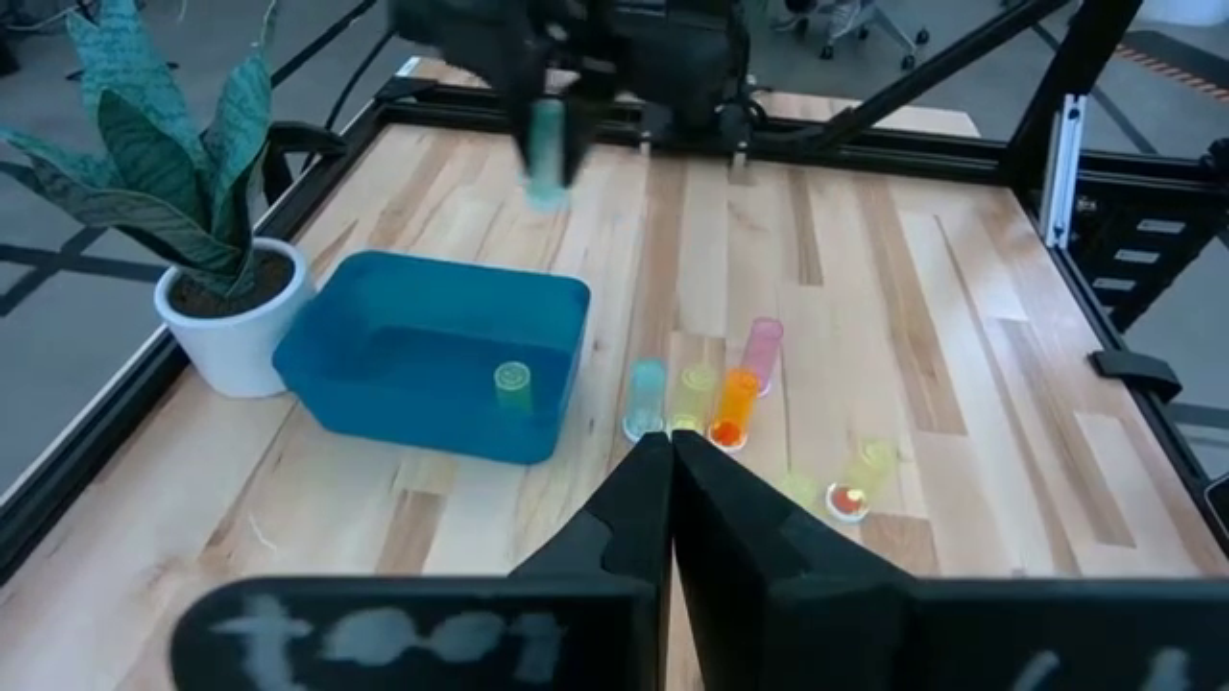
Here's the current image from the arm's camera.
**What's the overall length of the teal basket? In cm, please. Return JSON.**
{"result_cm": 19.3}

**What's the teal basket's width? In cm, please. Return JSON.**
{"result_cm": 13.4}

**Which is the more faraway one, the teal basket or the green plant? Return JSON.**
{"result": "teal basket"}

